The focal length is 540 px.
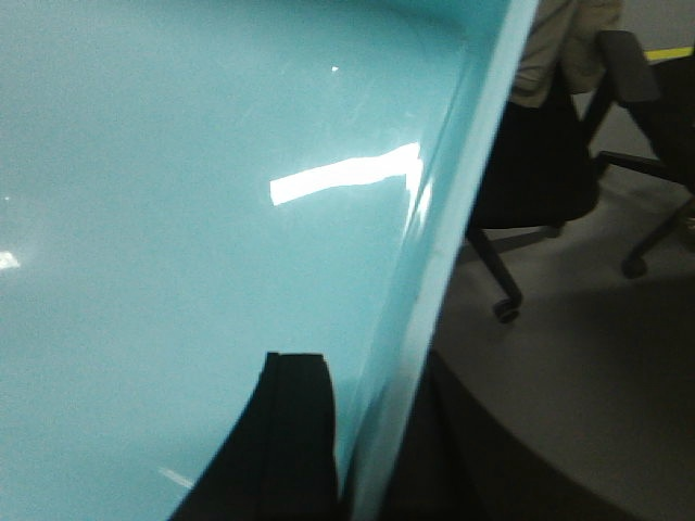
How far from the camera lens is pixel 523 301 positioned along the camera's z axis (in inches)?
57.84

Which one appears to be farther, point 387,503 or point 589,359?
point 589,359

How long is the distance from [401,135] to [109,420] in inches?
5.35

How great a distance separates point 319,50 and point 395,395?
0.447 ft

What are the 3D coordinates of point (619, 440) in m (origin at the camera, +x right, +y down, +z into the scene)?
(0.625, 0.448, 1.253)

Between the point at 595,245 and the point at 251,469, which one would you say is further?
the point at 595,245

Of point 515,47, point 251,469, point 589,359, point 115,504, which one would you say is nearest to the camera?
point 251,469

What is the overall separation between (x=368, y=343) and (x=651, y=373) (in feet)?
4.577

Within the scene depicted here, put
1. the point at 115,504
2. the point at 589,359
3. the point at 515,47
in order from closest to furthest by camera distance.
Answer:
the point at 515,47 < the point at 115,504 < the point at 589,359

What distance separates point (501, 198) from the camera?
3.500ft

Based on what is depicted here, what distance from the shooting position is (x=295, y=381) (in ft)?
0.316

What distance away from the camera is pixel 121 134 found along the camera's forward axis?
19.1 cm

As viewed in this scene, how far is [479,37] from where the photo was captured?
17.0 centimetres

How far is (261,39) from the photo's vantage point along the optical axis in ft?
0.628

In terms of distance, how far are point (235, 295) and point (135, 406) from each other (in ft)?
0.157

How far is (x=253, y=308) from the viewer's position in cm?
19.0

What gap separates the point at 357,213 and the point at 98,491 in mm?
118

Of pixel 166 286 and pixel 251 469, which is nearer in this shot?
pixel 251 469

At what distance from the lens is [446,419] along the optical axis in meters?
0.084

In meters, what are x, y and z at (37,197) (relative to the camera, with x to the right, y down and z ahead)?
(-0.106, -0.017, 0.186)

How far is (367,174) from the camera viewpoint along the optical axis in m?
0.187

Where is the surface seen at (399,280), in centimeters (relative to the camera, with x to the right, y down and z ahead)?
(1.5, 1.0, 15.8)

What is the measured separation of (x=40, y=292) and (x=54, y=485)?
62 mm
